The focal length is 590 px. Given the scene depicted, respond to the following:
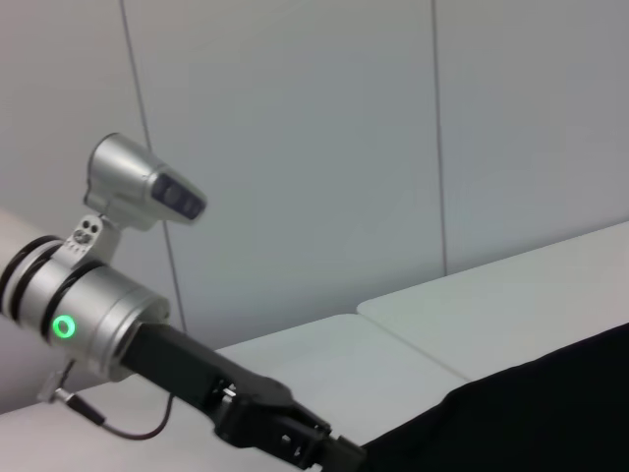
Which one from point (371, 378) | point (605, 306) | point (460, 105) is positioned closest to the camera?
point (371, 378)

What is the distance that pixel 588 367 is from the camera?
58.5cm

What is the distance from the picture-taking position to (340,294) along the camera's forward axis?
0.864 meters

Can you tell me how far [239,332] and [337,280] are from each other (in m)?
0.157

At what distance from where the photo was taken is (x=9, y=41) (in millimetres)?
646

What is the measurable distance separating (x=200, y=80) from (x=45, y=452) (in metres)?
0.437

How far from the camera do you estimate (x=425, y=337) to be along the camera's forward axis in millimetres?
701

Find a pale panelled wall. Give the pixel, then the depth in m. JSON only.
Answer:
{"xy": [314, 147], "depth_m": 0.792}

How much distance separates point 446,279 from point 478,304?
10.6cm

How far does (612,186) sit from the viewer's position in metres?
0.999

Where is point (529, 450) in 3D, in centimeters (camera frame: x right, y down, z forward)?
(16.4, 16.7, 47.2)

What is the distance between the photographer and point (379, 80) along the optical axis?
2.621ft

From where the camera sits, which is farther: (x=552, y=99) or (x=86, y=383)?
(x=552, y=99)

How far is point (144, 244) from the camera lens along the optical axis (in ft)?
2.458

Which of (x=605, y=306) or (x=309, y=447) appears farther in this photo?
(x=605, y=306)

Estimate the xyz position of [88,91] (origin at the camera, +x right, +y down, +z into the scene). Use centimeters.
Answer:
(-26.4, -16.6, 68.5)

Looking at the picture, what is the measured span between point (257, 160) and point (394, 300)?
0.267 metres

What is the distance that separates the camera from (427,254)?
899mm
